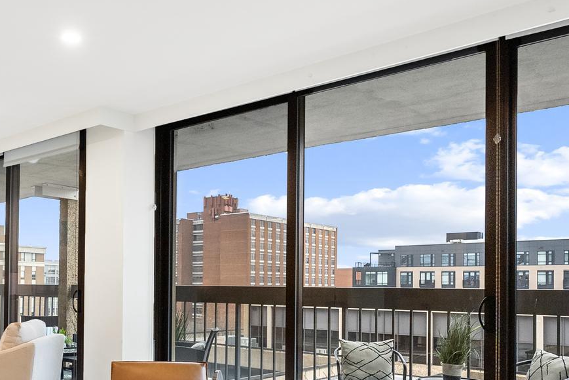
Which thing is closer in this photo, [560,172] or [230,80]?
[560,172]

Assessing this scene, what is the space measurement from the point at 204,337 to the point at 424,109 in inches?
86.0

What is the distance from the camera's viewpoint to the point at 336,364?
4.12m

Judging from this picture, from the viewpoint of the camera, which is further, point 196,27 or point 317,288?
point 317,288

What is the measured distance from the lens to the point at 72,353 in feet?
16.8

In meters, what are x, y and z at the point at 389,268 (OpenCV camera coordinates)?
(0.59, 0.48, 3.98)

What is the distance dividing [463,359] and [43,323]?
2993 millimetres

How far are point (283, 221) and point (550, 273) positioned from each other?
1602mm

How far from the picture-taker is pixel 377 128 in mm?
4150

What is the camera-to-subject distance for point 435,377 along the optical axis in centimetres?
378

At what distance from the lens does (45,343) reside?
14.0 feet

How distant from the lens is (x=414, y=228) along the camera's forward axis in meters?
3.92

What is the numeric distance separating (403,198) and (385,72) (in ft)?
2.46

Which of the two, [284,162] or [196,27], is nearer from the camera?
[196,27]

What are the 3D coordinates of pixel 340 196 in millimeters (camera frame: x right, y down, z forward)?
(327, 55, 4214)

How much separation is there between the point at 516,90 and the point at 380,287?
49.7 inches

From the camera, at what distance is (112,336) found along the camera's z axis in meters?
4.66

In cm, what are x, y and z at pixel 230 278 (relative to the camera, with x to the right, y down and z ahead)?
(-39, 64, 460)

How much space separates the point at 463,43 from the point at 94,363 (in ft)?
10.9

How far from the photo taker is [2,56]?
146 inches

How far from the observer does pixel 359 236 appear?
4110 mm
